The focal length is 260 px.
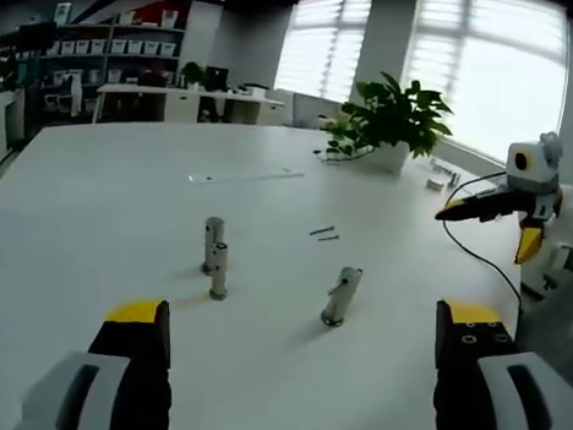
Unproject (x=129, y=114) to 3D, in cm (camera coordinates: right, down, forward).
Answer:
(-281.7, -169.4, 372.4)

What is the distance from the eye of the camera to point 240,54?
15.374ft

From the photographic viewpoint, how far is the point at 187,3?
3.583 meters

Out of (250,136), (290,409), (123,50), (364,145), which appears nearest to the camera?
(290,409)

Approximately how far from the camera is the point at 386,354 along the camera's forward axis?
21.6cm

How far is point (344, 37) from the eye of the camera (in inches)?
109.65

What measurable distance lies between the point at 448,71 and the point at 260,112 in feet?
7.356

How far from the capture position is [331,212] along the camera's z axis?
48.5cm

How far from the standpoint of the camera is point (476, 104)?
5.778ft

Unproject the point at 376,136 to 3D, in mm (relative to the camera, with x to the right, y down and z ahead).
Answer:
(305, -262, 813)

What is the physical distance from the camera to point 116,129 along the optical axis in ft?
2.347

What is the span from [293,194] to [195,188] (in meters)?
0.196

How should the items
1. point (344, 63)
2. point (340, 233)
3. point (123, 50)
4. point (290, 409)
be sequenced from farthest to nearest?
point (123, 50) > point (344, 63) > point (340, 233) > point (290, 409)

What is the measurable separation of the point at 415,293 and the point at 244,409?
26.1 cm

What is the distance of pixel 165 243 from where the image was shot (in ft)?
0.994

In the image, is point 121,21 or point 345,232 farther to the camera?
point 121,21

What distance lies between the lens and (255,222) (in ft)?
1.307

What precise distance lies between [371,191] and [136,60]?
199.28 inches

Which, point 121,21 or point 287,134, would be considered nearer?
point 287,134

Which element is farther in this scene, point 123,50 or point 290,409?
point 123,50

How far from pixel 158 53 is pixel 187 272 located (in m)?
5.180

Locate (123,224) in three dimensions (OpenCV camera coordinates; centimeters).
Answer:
(-22.6, 1.8, 30.8)

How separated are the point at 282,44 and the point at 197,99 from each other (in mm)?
2182
